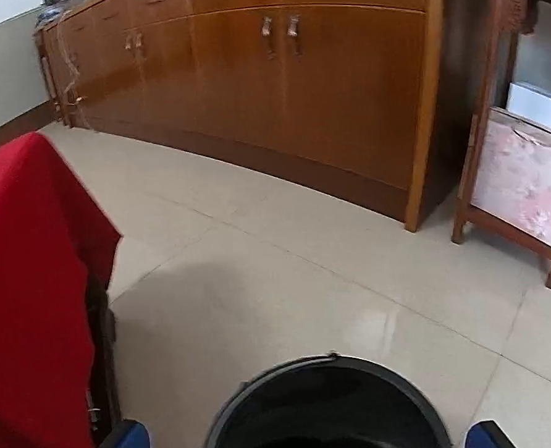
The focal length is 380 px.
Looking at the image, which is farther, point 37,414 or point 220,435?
point 220,435

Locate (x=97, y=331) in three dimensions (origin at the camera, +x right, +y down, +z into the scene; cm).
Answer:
(-34.6, 18.8, 65.4)

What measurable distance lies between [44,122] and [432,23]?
2915mm

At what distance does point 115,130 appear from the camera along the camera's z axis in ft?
6.191

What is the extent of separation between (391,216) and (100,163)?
1.308 meters

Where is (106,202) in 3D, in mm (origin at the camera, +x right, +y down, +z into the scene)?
(-613, -102, 1298)

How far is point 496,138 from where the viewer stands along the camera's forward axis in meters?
0.751

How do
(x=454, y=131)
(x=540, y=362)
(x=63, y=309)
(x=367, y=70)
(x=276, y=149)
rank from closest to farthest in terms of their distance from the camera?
(x=63, y=309) < (x=540, y=362) < (x=367, y=70) < (x=454, y=131) < (x=276, y=149)

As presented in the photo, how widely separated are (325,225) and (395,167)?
245 millimetres

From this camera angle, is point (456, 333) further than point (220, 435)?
Yes

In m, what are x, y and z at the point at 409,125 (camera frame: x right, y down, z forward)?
(0.306, -0.245, 0.841)

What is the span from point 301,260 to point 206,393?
40.1cm

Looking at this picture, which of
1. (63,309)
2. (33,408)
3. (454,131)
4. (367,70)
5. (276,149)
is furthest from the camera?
(276,149)

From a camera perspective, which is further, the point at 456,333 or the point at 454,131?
the point at 454,131

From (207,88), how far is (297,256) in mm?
706

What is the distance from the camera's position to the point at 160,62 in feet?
4.398

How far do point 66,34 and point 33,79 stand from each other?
95.1 centimetres

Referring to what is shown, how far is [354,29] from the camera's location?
80.5 centimetres

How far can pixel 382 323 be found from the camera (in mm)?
730

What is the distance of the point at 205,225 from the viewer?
1081 millimetres

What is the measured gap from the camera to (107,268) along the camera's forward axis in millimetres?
770

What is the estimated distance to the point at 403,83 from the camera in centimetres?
79.9

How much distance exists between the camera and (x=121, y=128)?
1819 millimetres
